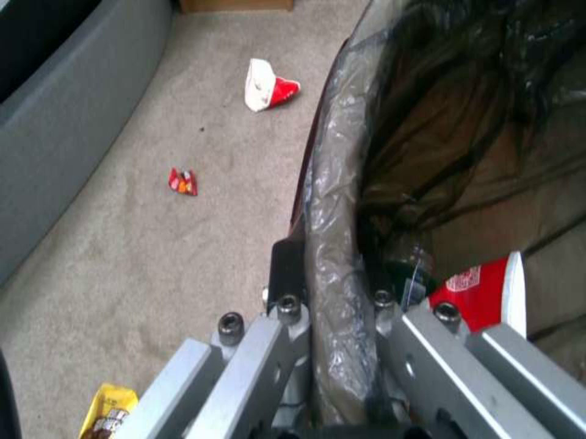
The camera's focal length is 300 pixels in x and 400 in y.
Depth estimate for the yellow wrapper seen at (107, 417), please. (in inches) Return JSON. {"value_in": 18.6}
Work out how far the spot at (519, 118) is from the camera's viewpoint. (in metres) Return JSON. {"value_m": 0.210}
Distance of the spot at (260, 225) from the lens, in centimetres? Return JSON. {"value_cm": 65.3}
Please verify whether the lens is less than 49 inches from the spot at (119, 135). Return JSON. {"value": true}
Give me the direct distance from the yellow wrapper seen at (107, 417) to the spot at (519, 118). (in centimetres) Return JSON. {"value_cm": 60.1}
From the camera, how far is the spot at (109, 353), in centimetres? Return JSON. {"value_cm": 53.4}
